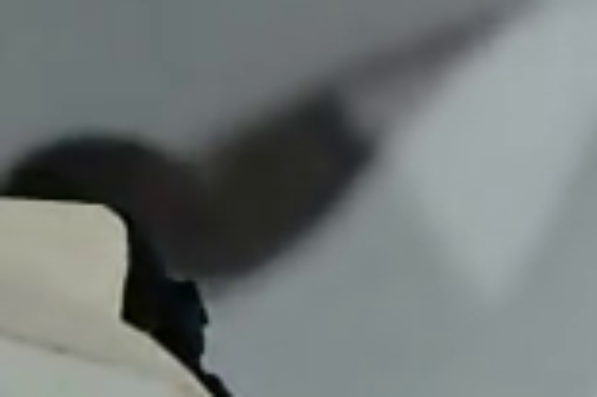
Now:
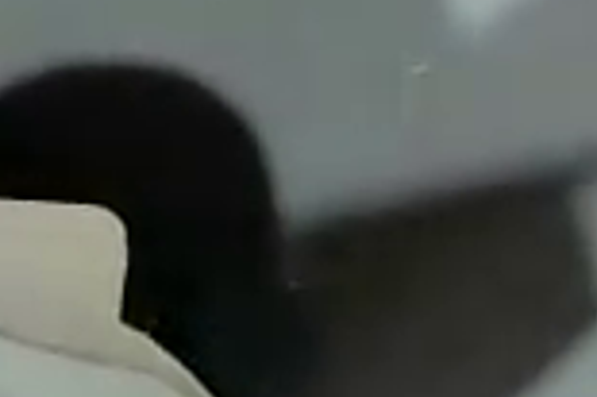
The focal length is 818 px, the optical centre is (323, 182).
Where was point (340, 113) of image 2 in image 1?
out of view
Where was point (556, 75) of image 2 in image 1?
[167, 28]
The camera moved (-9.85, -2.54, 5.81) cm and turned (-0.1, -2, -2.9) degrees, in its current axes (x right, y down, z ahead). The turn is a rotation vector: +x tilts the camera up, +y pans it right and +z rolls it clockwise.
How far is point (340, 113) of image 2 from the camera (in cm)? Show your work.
Same point in image 1: out of view, so can't triangulate
Depth by eye: about 18.2 cm
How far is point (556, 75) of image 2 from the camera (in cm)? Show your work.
Same point in image 1: (167, 28)
Lens distortion: too large to triangulate
Depth by eye: about 20.2 cm
